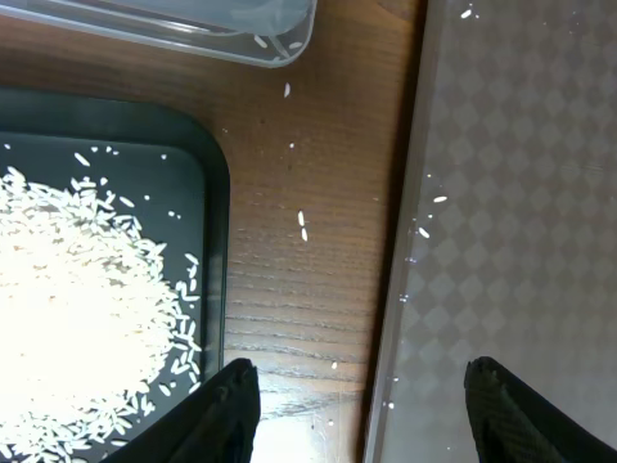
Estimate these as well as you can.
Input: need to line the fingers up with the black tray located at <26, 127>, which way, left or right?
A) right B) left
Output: B)
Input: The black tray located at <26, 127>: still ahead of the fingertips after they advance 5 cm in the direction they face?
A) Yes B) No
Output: A)
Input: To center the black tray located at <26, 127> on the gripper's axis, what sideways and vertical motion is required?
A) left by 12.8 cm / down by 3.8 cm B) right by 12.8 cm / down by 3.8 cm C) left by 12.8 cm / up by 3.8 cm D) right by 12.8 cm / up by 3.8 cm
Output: C)
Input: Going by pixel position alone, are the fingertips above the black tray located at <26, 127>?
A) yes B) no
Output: B)
